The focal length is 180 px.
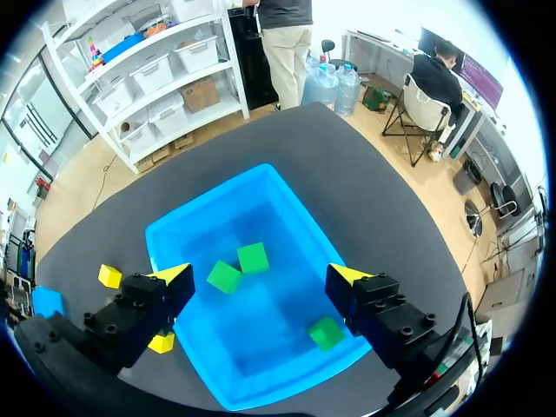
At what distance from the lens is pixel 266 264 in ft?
0.625

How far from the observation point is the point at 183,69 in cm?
101.7

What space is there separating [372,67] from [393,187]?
2.629 metres

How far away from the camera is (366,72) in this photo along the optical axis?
1763mm

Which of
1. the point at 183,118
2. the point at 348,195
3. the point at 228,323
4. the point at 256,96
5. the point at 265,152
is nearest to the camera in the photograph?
the point at 228,323

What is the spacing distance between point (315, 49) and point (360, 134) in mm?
1778

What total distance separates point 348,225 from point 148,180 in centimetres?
37.4

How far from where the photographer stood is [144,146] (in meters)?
1.172

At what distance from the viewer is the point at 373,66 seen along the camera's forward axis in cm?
167.4

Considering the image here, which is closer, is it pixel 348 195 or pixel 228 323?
pixel 228 323

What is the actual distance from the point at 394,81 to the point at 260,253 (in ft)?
8.736

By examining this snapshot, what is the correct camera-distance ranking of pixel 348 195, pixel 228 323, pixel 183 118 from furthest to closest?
pixel 183 118
pixel 348 195
pixel 228 323

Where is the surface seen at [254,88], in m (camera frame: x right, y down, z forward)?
(-0.112, -0.977, 1.345)

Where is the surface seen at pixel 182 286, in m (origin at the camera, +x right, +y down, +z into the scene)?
(-0.054, 0.053, 0.100)

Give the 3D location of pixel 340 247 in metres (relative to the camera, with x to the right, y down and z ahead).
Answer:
(0.095, 0.058, 0.223)

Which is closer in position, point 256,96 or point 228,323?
point 228,323

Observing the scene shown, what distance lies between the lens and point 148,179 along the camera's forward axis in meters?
0.319

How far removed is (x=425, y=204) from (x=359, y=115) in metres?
0.974

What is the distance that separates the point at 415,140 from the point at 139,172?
251.0 centimetres

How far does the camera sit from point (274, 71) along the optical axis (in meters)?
0.960

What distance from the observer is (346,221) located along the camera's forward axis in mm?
239

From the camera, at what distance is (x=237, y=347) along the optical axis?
0.565 feet

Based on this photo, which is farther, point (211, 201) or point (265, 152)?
point (265, 152)
